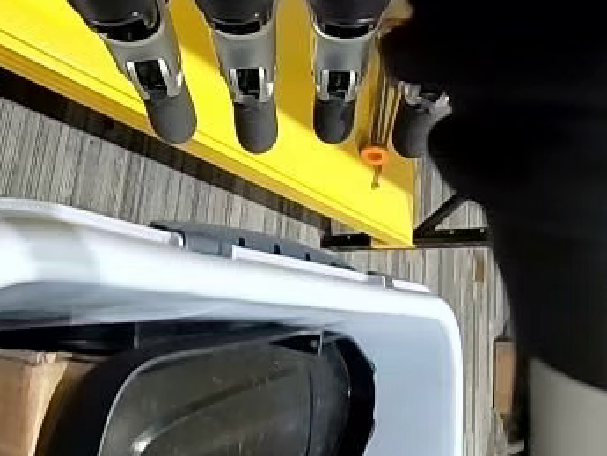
Q1. Depth estimate for the spot at pixel column 157, row 58, please. No need to be exact. Don't use digits.
A1. fourteen centimetres

Q2. Depth estimate for the spot at pixel column 285, row 291, please. No need to be exact. Don't use digits.
A2. twenty-five centimetres

Q3. Depth estimate for the spot at pixel column 444, row 382, please. No need to be exact. Don't use digits.
A3. thirty-nine centimetres

